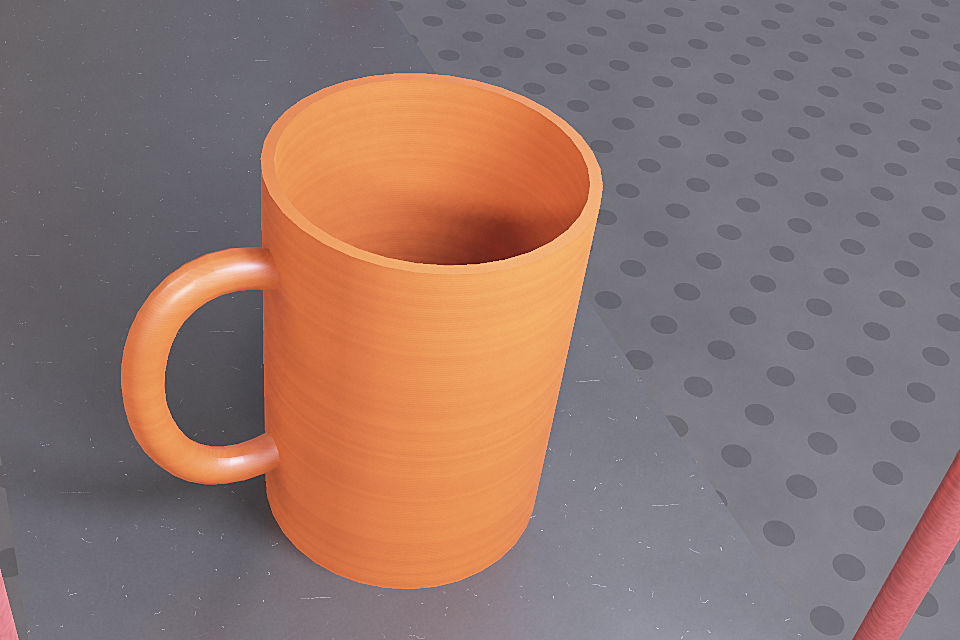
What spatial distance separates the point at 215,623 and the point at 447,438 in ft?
0.272

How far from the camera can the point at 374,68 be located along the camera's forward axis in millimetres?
523

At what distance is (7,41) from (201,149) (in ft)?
0.368

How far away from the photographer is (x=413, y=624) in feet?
1.049

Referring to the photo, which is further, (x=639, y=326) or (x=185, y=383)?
(x=639, y=326)

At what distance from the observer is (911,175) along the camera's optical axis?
1.043 metres

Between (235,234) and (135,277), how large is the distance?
0.040m

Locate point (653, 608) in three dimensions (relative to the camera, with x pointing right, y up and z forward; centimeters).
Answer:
(4.8, -7.9, 33.2)

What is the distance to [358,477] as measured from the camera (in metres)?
0.299

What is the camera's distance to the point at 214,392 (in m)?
0.373

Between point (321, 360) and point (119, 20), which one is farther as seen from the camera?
point (119, 20)

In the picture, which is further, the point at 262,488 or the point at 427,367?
the point at 262,488

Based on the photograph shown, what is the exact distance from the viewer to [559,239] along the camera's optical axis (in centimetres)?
26.6

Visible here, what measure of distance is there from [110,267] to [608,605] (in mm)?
203

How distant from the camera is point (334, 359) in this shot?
0.906 ft

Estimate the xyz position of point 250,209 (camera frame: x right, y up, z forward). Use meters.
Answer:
(-0.084, 0.040, 0.442)

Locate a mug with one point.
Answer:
(393, 346)

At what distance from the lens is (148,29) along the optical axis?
527mm
